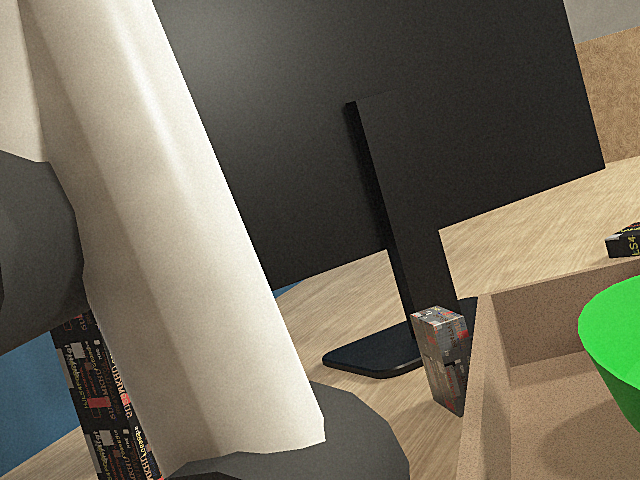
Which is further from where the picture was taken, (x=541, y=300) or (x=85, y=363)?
(x=541, y=300)

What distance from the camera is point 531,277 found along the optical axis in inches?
53.60

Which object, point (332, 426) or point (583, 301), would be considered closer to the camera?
point (332, 426)

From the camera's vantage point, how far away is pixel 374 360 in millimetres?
1138

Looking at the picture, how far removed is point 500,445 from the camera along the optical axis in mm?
730

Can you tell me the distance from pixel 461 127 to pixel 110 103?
0.784 metres

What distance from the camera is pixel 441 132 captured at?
3.942 feet

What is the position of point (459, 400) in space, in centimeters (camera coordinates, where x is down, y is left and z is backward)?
(13.7, -11.9, -90.6)

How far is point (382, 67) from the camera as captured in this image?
1.170m

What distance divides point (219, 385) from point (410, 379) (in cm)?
60.0

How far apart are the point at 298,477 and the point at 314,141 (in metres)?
0.690

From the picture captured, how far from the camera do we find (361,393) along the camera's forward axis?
1.066 meters

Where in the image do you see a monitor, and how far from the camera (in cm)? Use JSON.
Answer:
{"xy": [382, 132], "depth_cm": 114.0}

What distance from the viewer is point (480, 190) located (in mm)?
1223

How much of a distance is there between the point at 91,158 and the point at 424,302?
0.726m

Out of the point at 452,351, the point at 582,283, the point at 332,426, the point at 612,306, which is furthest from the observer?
the point at 582,283

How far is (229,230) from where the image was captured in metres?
0.501

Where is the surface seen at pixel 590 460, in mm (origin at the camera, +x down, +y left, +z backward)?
(152, -186, -733)
